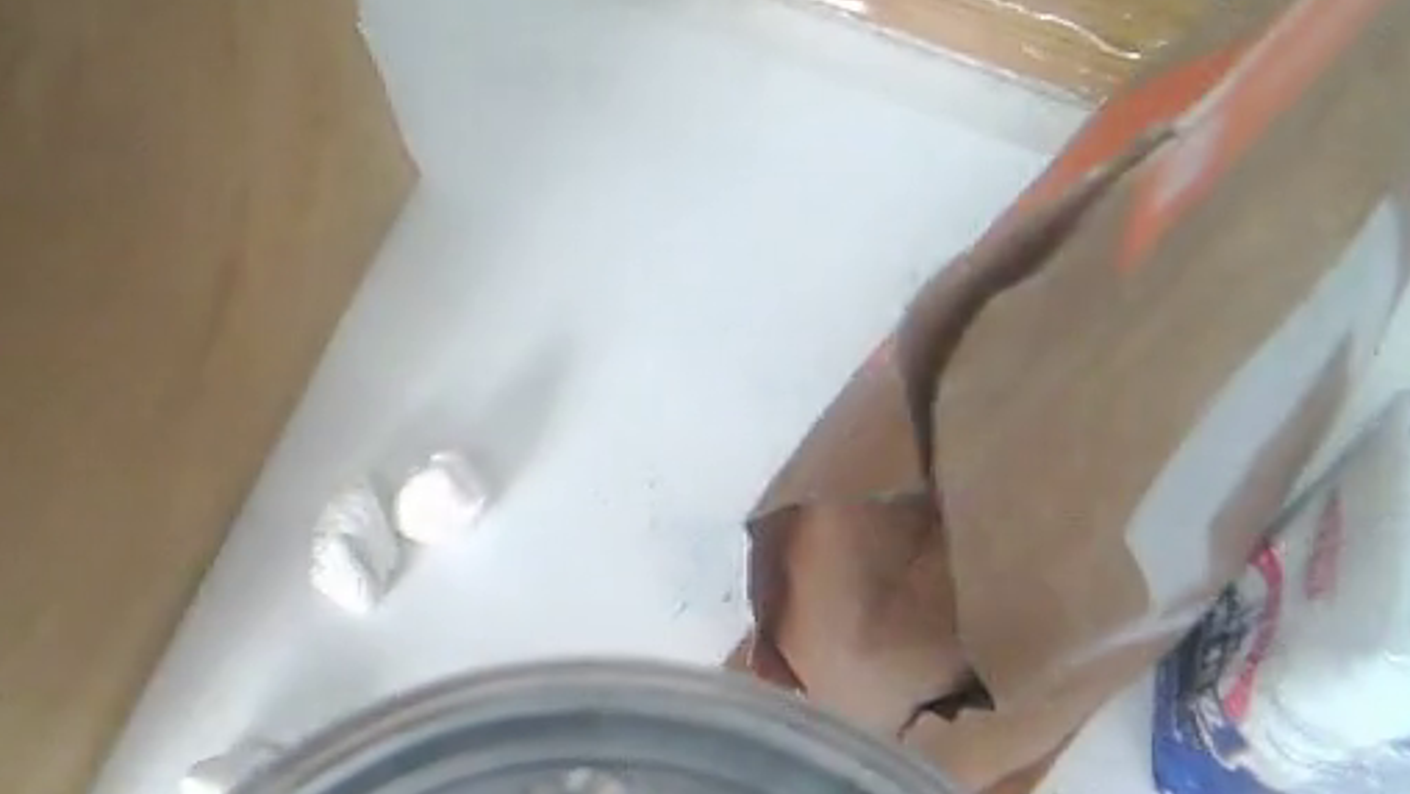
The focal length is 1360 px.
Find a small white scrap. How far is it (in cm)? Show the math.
Pixel: (442, 501)
Endpoints: (405, 535), (473, 467)
Apparent span = sqrt((473 - 405)^2 + (535 - 467)^2) = 96 px
True span: about 2.2 cm
Distance from the camera = focal length * true span / apparent span = 1360 * 2.2 / 96 = 31.2 cm
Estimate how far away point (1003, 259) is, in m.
0.125
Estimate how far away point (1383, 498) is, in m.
0.198
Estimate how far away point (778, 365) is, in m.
0.319
